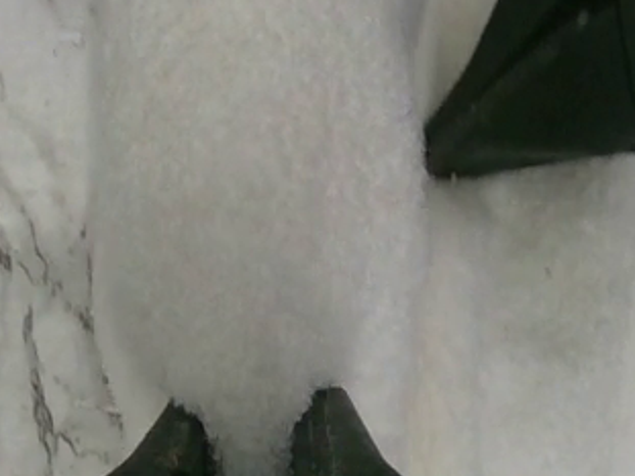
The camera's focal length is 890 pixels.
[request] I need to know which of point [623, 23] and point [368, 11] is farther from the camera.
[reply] point [368, 11]
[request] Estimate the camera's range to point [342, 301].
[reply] 14.9cm
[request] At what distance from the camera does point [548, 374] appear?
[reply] 21.0cm
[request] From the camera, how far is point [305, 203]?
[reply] 14.8cm
